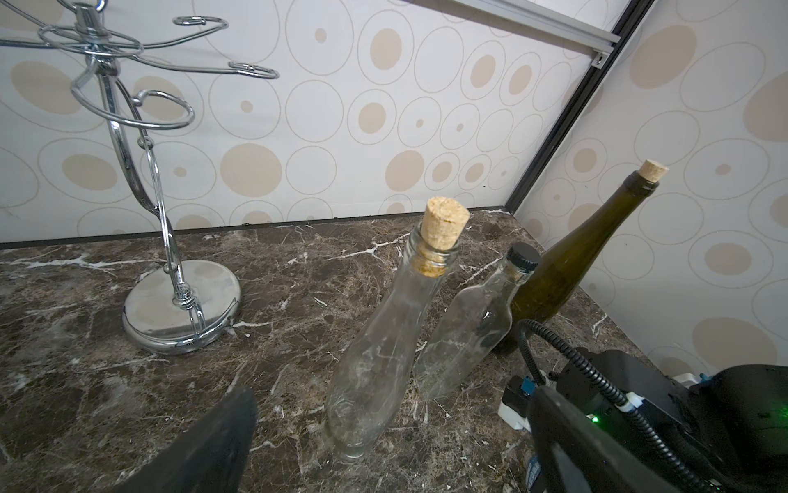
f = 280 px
Input: Is the gap between the fingertips and the green wine bottle smaller than 210 mm?
[A] Yes
[B] No
Output: [B] No
Input: Should the TCP slide left or right to align with the cork near (x=447, y=216)?
[A] left
[B] right
Output: [B] right
Input: With respect to the gripper, is the chrome stand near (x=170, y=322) located on the left or on the right?
[A] left
[B] right
Output: [A] left
Input: Would moving the gripper 84 mm in its pointing direction leave it still before the cork near (x=447, y=216)?
[A] Yes
[B] No
Output: [B] No
Input: how far ahead along the gripper direction is the chrome stand
[A] 358 mm
[B] 229 mm
Output: [B] 229 mm
